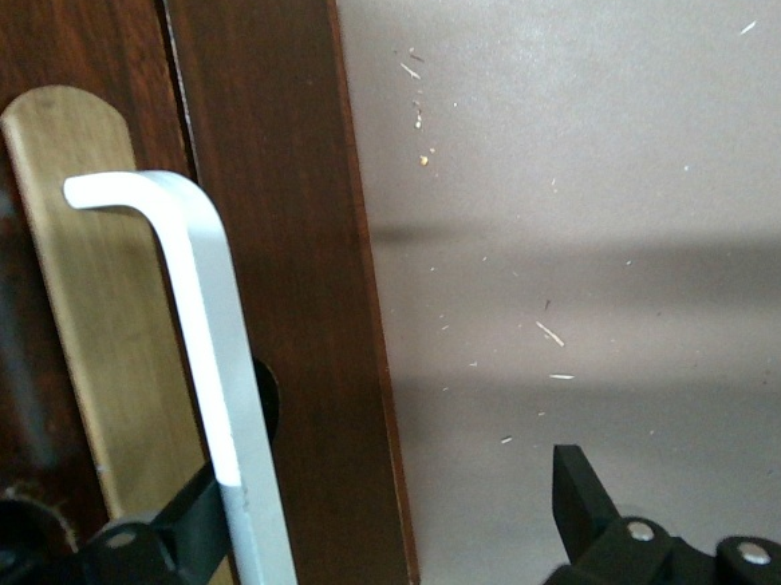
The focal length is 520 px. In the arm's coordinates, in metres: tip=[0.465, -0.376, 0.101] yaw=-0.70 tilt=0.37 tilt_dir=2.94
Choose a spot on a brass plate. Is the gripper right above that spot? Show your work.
Brass plate: pixel (74, 316)
Where the gripper would land: (483, 336)
Gap right in the image ≈ -0.058 m
Gap up in the image ≈ 0.062 m
Image right, in the arm's axes = (cos(yaw), sin(yaw)) = (cos(-0.70), sin(-0.70)) = (0.765, -0.644)
Image up, in the arm's axes = (-sin(yaw), cos(yaw)) = (0.644, 0.765)
Move = gap right · image right + gap up · image up = -0.058 · (0.765, -0.644) + 0.062 · (0.644, 0.765) = (-0.004, 0.085) m
New position = tip + move = (0.465, -0.376) + (-0.004, 0.085) = (0.461, -0.291) m
Length of the move = √((-0.004)² + 0.085²) = 0.085 m
Lined up (within 0.02 m)? 0.085 ≥ 0.02, so no
